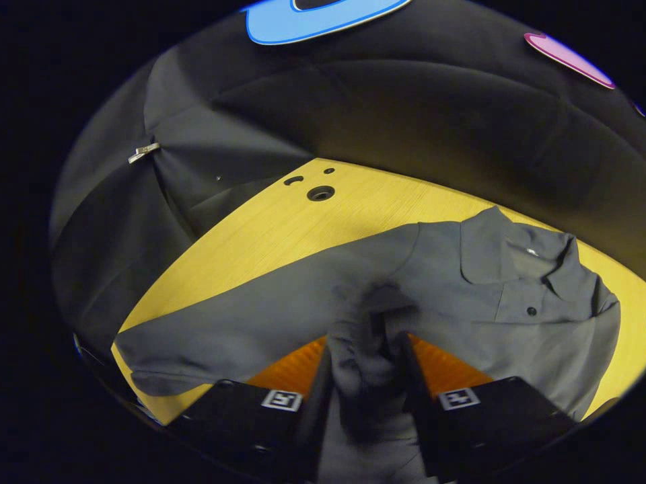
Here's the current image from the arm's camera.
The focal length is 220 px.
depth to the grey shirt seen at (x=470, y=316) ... 17.2 cm
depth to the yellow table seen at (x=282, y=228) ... 35.4 cm
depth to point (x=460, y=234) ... 23.9 cm
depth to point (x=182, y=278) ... 32.6 cm
